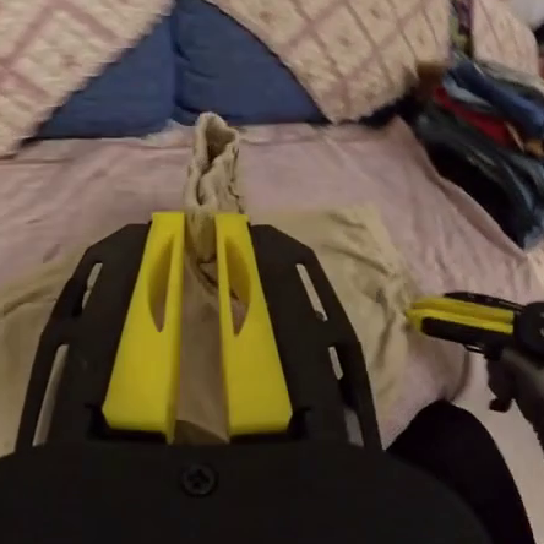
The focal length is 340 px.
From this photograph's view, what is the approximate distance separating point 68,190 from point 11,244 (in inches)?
6.98

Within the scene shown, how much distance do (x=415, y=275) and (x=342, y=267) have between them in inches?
9.32

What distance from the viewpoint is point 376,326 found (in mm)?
643

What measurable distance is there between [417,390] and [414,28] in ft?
4.22

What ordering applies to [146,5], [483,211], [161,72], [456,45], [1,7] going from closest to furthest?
1. [1,7]
2. [146,5]
3. [161,72]
4. [483,211]
5. [456,45]

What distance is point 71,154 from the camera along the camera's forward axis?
70.3 cm

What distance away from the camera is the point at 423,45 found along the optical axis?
1160 mm

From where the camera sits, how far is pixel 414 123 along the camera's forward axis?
1.15 meters

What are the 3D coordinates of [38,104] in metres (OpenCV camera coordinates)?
(-0.515, -0.365, 0.587)

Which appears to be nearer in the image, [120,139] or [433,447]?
[433,447]

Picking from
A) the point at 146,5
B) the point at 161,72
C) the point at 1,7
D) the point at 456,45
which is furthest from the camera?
the point at 456,45

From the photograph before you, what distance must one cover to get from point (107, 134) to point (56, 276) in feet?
1.49

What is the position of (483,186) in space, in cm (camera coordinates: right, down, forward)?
(70.5, -24.7, 101.4)

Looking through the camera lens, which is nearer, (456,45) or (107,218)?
(107,218)

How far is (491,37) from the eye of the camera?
4.701ft

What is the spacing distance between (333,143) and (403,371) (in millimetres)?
739

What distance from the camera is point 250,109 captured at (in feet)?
3.15

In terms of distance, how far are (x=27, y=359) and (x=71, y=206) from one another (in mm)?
331

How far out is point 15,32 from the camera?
47.7 cm

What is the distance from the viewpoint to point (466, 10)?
1.32 m

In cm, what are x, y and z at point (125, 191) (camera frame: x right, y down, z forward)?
(-31.6, -17.1, 68.5)

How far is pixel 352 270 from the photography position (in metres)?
0.69

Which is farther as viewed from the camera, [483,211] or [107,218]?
[483,211]
